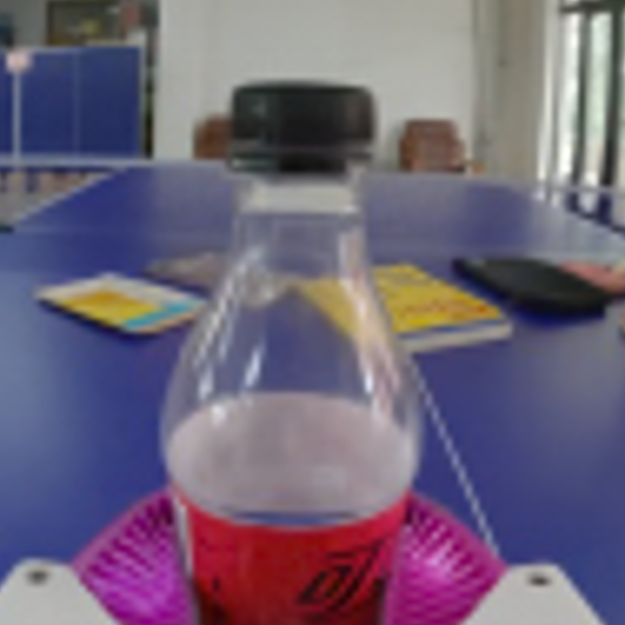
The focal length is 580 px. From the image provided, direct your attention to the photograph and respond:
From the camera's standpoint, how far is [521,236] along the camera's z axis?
4.078ft

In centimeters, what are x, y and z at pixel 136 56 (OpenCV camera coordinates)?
(-185.1, -267.4, 550.9)

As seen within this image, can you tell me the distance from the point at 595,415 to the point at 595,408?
0.018 meters

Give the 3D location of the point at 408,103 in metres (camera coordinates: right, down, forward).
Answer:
(1.092, -2.304, 6.114)

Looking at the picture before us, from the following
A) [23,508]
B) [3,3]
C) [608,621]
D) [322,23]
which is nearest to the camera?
[608,621]

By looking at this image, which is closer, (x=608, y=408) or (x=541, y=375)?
(x=608, y=408)

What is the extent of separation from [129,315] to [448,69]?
623.6 cm

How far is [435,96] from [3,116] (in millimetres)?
4943

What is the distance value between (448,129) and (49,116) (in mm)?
4391

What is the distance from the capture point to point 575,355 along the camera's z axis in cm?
66.2

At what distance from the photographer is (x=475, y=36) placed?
5.893m

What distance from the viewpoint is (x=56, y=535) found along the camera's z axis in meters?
0.333

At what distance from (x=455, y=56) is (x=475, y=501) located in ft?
21.287

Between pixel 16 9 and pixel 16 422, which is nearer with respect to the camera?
pixel 16 422

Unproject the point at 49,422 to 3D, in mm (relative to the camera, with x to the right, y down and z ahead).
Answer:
(-225, 99, 462)

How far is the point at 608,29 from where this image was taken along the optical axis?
4.413 meters

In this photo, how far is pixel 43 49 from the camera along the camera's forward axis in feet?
17.746

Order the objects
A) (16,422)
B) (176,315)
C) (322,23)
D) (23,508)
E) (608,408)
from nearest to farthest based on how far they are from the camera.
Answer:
(23,508) < (16,422) < (608,408) < (176,315) < (322,23)

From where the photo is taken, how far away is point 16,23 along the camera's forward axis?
23.899 ft

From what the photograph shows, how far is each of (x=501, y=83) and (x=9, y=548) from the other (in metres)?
6.881

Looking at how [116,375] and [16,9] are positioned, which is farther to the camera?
[16,9]

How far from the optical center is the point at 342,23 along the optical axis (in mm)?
5736

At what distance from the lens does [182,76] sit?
5.581 meters
